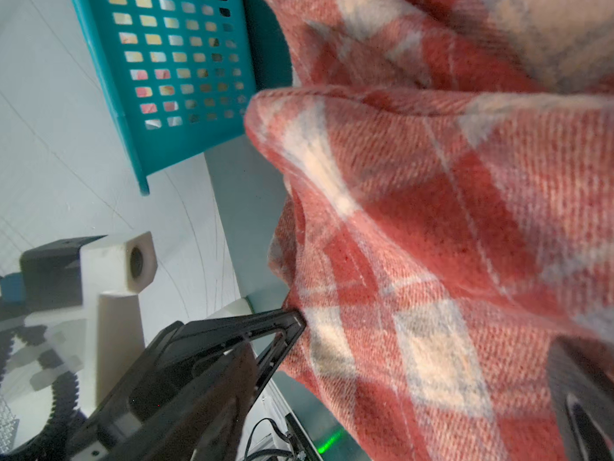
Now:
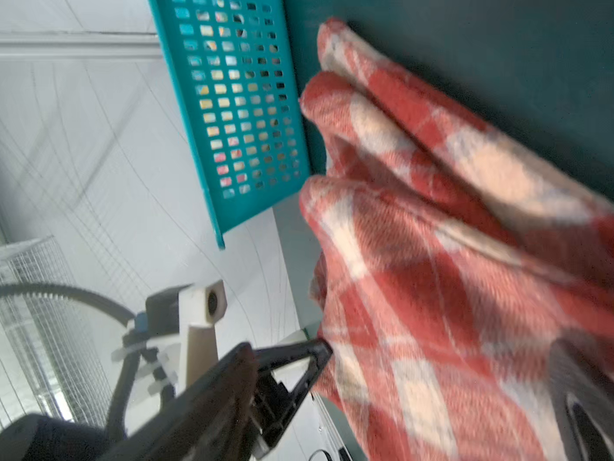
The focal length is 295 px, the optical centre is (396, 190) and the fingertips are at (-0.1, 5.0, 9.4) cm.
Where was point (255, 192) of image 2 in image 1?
[188, 126]
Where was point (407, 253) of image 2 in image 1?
[411, 170]
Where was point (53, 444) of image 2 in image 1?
out of view
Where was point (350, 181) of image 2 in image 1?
[319, 86]
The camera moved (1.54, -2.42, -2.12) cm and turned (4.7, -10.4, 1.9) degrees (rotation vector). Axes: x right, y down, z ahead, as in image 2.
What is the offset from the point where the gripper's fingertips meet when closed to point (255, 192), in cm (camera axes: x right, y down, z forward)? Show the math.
Match in image 1: (188, 126)
Lens distortion: small, but non-square pixels can throw off triangulation
Depth by eye ≈ 28.6 cm
Right of the camera ≈ -13.8 cm
Down from the camera ≈ 0.1 cm
From the fingertips = (right, down, depth) - fingertips = (-13.8, 0.1, 28.6) - (-0.1, 5.0, 9.4) = (-13.7, -4.9, 19.2) cm
If I closed now, would that point be between the fingertips? no
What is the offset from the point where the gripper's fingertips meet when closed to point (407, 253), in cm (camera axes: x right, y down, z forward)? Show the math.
Match in image 1: (411, 170)
Lens distortion: small, but non-square pixels can throw off triangulation
Depth by eye ≈ 13.5 cm
Right of the camera ≈ 0.5 cm
Down from the camera ≈ 2.7 cm
From the fingertips = (right, down, depth) - fingertips = (0.5, 2.7, 13.5) - (-0.1, 5.0, 9.4) = (0.6, -2.3, 4.1) cm
If I closed now, would that point be between the fingertips? no
